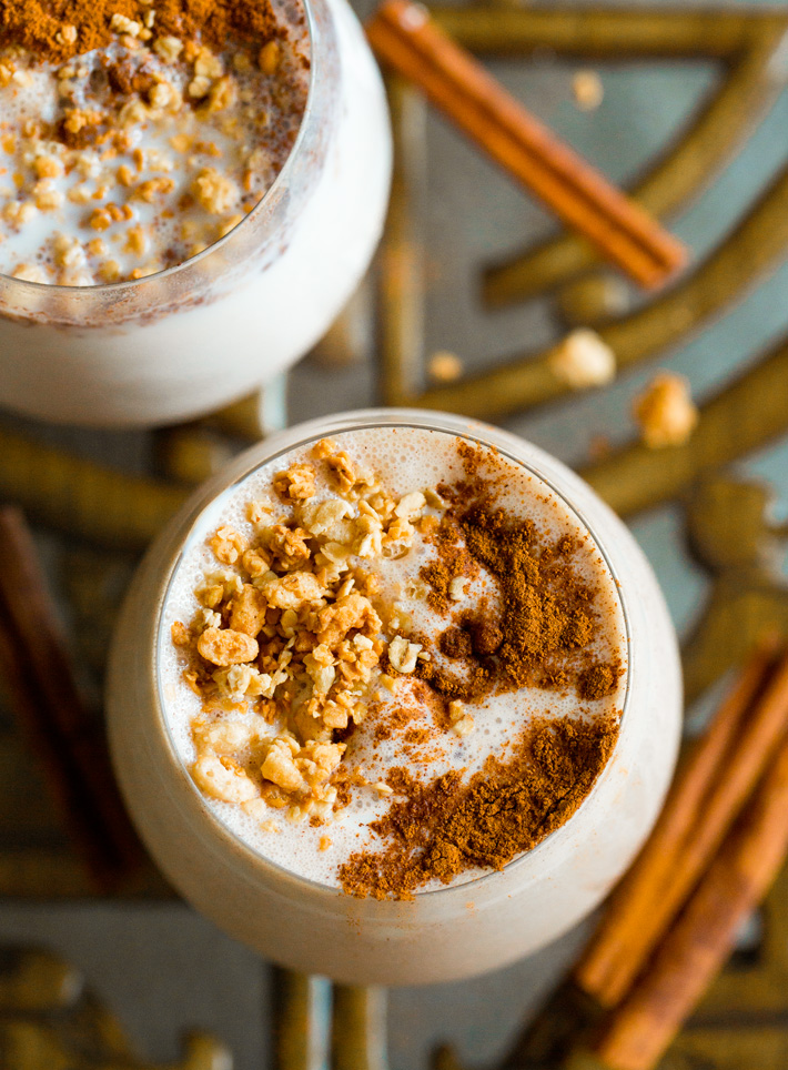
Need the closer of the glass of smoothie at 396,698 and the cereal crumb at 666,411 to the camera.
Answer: glass of smoothie
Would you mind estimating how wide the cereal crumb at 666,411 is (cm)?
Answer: 1.4
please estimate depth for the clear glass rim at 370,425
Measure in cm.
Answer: 25.7
